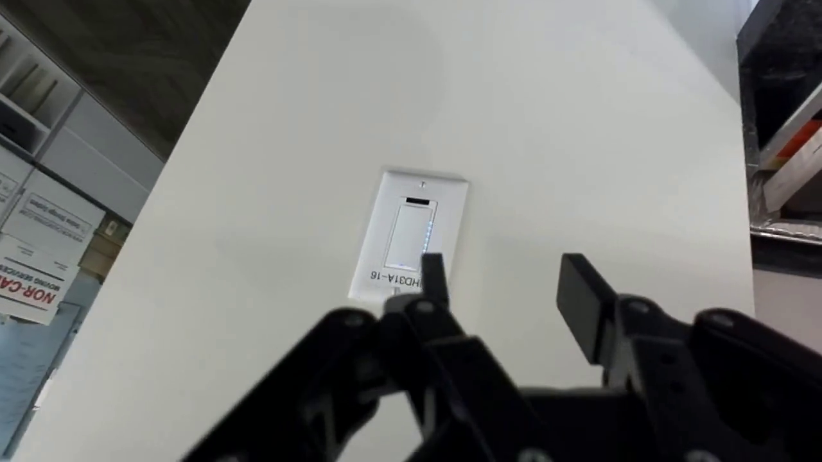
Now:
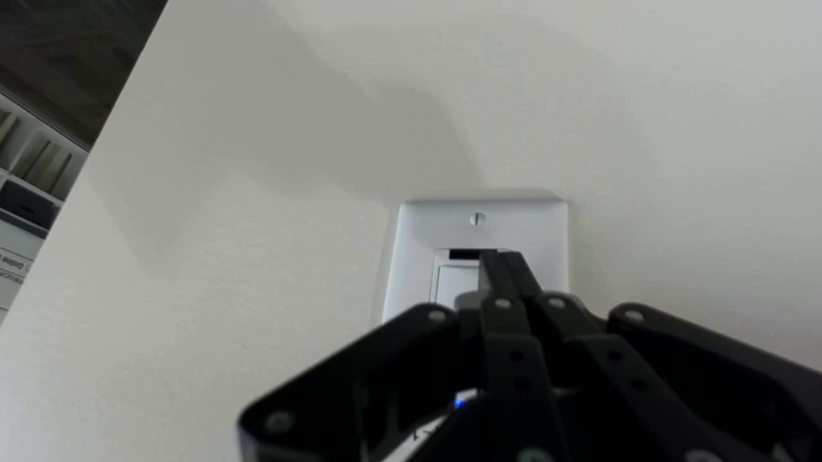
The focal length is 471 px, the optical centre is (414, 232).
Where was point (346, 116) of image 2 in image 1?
[359, 117]
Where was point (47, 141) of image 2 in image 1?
[35, 64]
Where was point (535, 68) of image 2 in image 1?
[467, 108]
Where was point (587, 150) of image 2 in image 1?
[484, 158]
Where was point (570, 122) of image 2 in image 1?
[479, 142]
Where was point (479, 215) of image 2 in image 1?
[423, 183]
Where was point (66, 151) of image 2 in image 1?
[52, 76]
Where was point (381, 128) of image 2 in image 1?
[378, 128]
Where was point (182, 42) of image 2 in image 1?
[256, 48]
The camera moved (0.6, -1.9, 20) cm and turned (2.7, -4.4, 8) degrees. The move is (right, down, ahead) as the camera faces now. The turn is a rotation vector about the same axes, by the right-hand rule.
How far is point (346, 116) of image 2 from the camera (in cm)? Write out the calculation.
In image 1: (359, 117)
Lens distortion: small
With the camera's turn undone = (359, 117) rotated by (-2.7, 4.4, -8) degrees = (382, 147)
Shift in x = 382 − 346 = 36 px
Pixels from centre = 382 − 414 = -32 px
Depth = (focal length × move right − pixels from centre × move ahead) ÷ shift = (471 × 0.6 − (-32) × 20) ÷ 36 = (282.6 − (-640)) ÷ 36 = 922.6 ÷ 36 = 25.6 cm
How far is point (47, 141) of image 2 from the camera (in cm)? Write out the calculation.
In image 1: (35, 64)
Lens distortion: small
With the camera's turn undone = (35, 64) rotated by (-2.7, 4.4, -8) degrees = (79, 145)
Shift in x = 79 − 47 = 32 px
Pixels from centre = 79 − 414 = -335 px
Depth = (focal length × move right − pixels from centre × move ahead) ÷ shift = (471 × 0.6 − (-335) × 20) ÷ 32 = (282.6 − (-6700)) ÷ 32 = 6982.6 ÷ 32 = 218.2 cm
